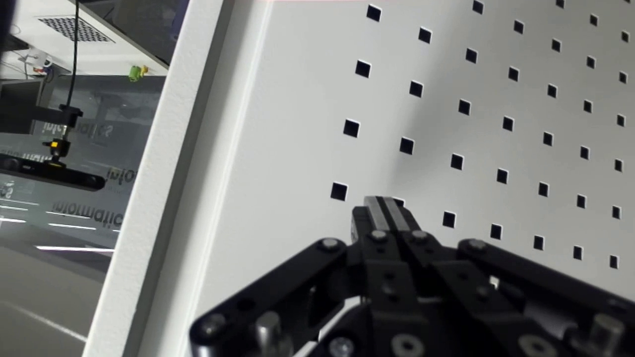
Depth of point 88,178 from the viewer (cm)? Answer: 67.2 centimetres
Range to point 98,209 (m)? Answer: 2.280 metres
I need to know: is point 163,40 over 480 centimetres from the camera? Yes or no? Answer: No
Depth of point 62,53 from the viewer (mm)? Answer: 2059 millimetres
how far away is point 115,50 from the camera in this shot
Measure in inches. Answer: 71.7 inches
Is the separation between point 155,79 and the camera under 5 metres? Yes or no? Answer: Yes
